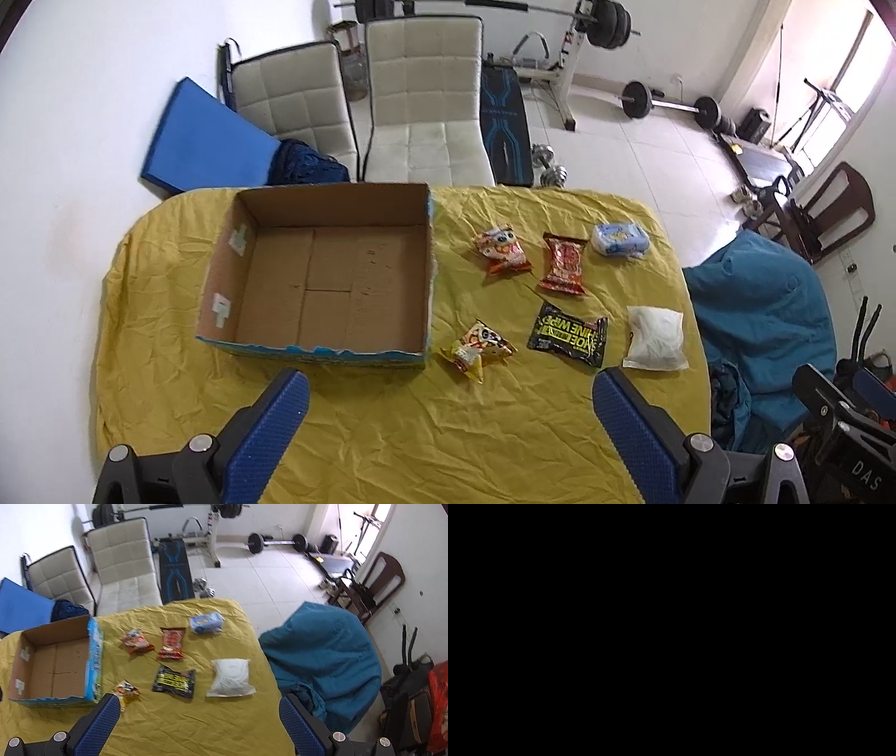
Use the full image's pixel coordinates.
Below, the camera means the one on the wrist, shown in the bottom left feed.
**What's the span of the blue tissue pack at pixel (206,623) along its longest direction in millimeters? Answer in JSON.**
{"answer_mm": 103}

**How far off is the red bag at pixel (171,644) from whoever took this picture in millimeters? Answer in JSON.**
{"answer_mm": 563}

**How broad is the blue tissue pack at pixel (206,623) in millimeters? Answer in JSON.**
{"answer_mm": 61}

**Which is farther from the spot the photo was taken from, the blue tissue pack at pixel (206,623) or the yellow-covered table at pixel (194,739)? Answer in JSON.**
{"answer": "blue tissue pack"}

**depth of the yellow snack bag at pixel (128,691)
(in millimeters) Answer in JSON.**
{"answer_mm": 470}

